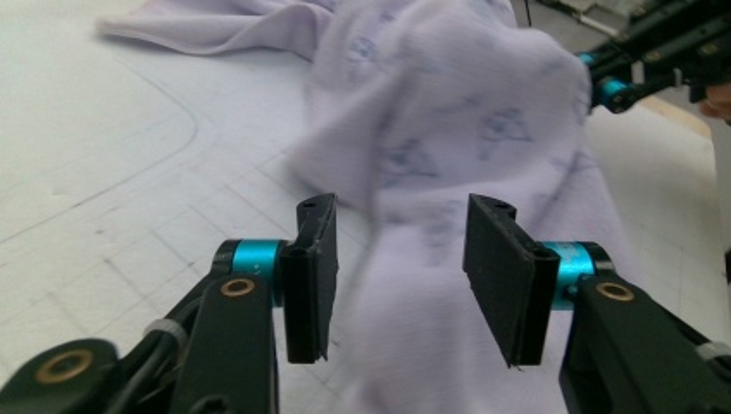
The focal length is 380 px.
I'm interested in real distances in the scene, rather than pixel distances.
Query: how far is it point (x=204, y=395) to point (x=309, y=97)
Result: It's about 21.9 centimeters.
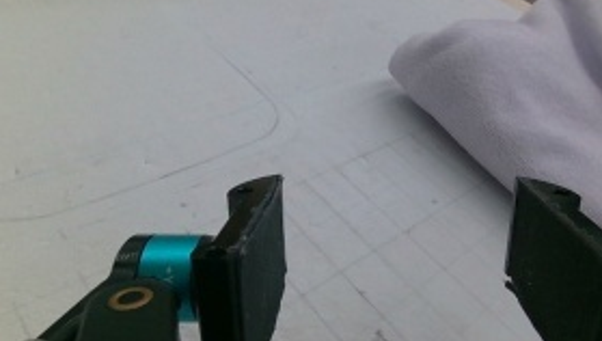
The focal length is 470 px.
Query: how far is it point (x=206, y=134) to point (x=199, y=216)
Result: It's about 5.3 centimeters.
